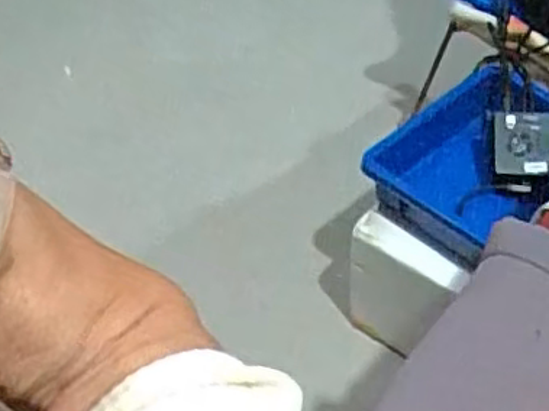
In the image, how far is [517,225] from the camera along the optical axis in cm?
47.4

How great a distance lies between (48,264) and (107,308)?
2.9 cm

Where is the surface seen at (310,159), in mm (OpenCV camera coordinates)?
(58, -71, 1285)

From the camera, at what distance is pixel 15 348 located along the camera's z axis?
277mm

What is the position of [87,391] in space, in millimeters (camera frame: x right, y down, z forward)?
(-59, 61, 291)

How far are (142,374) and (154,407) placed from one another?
13mm

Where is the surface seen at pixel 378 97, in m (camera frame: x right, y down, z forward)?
(0.173, -0.179, 1.353)

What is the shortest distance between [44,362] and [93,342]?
1.6 cm

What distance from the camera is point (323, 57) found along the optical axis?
157.9 centimetres

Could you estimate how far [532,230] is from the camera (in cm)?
46.7

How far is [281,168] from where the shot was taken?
133.1cm

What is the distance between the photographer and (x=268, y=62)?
1.591 metres

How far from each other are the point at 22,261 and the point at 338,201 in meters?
0.906

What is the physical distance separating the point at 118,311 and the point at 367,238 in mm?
632

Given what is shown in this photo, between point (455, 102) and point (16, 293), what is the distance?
0.780 meters

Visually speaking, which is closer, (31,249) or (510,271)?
(31,249)

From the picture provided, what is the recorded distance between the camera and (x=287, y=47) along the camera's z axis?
1.627 m

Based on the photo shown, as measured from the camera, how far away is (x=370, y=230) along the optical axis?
91.6 centimetres

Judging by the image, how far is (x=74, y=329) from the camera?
0.290 meters
